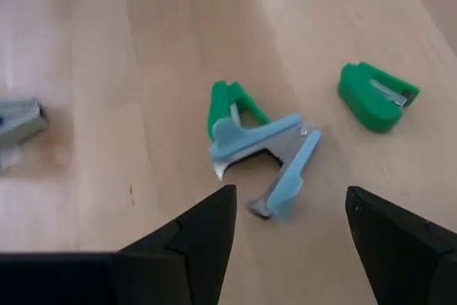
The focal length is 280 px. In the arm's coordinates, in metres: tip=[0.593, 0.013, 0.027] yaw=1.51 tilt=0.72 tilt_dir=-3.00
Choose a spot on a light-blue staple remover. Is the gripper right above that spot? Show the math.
Light-blue staple remover: at (289, 180)
Spot straight below the gripper: (300, 210)
Error right in the image: about -0.004 m
Error up in the image: about 0.011 m
Image right, in the arm's axes = (cos(yaw), sin(yaw)) = (cos(1.51), sin(1.51)) = (0.061, 0.998)
Image up, in the arm's axes = (-sin(yaw), cos(yaw)) = (-0.998, 0.061)
Move = error right * image right + error up * image up = -0.004 * (0.061, 0.998) + 0.011 * (-0.998, 0.061) = (-0.011, -0.003) m
Target = tip + move = (0.593, 0.013) + (-0.011, -0.003) = (0.582, 0.010) m
Length of the move = sqrt((-0.011)^2 + (-0.003)^2) = 0.011 m
Lined up (within 0.02 m)? 0.011 < 0.02, so yes
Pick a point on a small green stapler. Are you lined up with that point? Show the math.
Small green stapler: at (376, 95)
Spot straight below the gripper: (300, 210)
Error right in the image: about 0.040 m
Error up in the image: about 0.054 m
Image right, in the arm's axes = (cos(yaw), sin(yaw)) = (cos(1.51), sin(1.51)) = (0.061, 0.998)
Image up, in the arm's axes = (-sin(yaw), cos(yaw)) = (-0.998, 0.061)
Move = error right * image right + error up * image up = 0.040 * (0.061, 0.998) + 0.054 * (-0.998, 0.061) = (-0.051, 0.043) m
Target = tip + move = (0.593, 0.013) + (-0.051, 0.043) = (0.542, 0.056) m
Length of the move = sqrt((-0.051)^2 + 0.043^2) = 0.067 m
Lined up (within 0.02 m)? 0.067 >= 0.02, so no
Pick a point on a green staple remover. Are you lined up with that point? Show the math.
Green staple remover: at (228, 105)
Spot straight below the gripper: (300, 210)
Error right in the image: about -0.036 m
Error up in the image: about 0.054 m
Image right, in the arm's axes = (cos(yaw), sin(yaw)) = (cos(1.51), sin(1.51)) = (0.061, 0.998)
Image up, in the arm's axes = (-sin(yaw), cos(yaw)) = (-0.998, 0.061)
Move = error right * image right + error up * image up = -0.036 * (0.061, 0.998) + 0.054 * (-0.998, 0.061) = (-0.056, -0.033) m
Target = tip + move = (0.593, 0.013) + (-0.056, -0.033) = (0.537, -0.020) m
Length of the move = sqrt((-0.056)^2 + (-0.033)^2) = 0.065 m
Lined up (within 0.02 m)? 0.065 >= 0.02, so no
